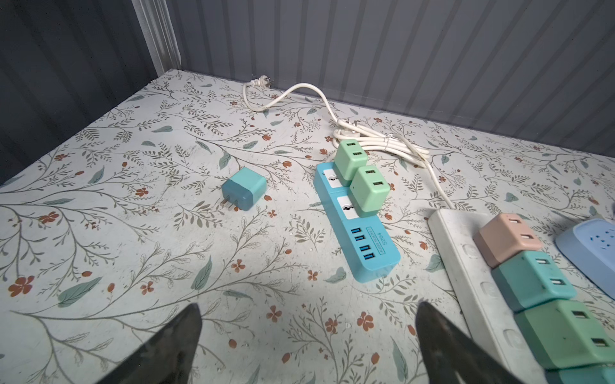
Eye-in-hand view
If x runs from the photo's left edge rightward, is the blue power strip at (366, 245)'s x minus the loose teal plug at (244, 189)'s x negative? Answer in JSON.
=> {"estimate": "no"}
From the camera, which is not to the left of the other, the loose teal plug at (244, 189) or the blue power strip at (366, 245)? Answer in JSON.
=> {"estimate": "the blue power strip"}
